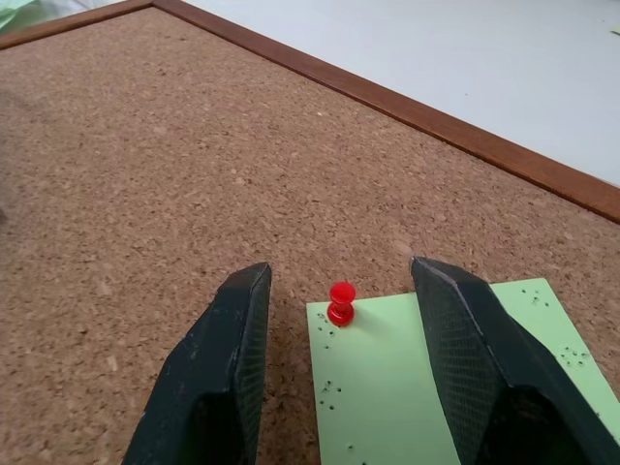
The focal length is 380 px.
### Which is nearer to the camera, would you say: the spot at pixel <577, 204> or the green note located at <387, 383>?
The green note located at <387, 383>.

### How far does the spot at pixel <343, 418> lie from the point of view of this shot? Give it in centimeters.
9.2 cm.

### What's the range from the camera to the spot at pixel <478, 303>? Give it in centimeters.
8.0 cm.

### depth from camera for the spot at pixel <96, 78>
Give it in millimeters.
203 mm.

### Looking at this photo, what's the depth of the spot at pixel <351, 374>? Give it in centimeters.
9.9 cm.

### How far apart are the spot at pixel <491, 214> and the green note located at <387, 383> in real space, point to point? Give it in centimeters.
7.7 cm.

